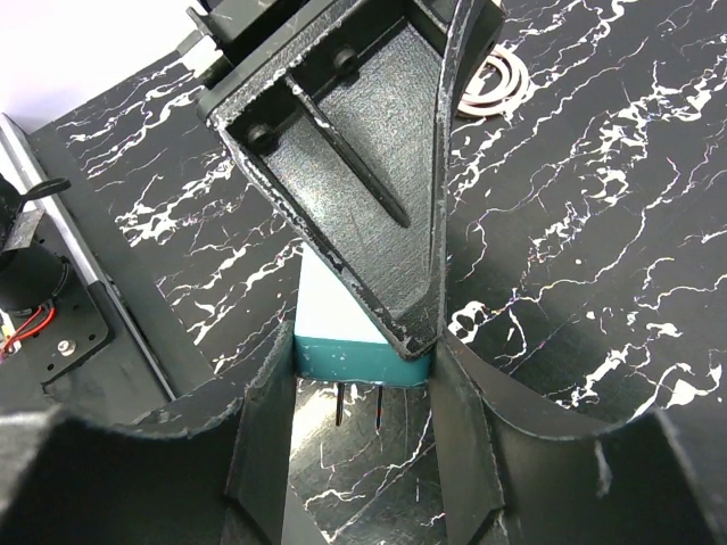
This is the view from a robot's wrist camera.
Do you think point (275, 476) or point (217, 428) is closer to the camera?
Should be point (217, 428).

I want to know how far point (445, 67) is from the camera.
Maybe 4.3in.

I need to know: is point (593, 275) nearer the camera than point (203, 151) is? Reply YES or NO.
YES

Does point (130, 385) sit beyond the 10in mark from the camera? Reply YES or NO.
YES

How far away does point (279, 463) sit from the point where this was shot?
Somewhere near 4.3in.

I'm wondering how far point (593, 275) is from point (445, 67).
Around 12.2in, point to point.

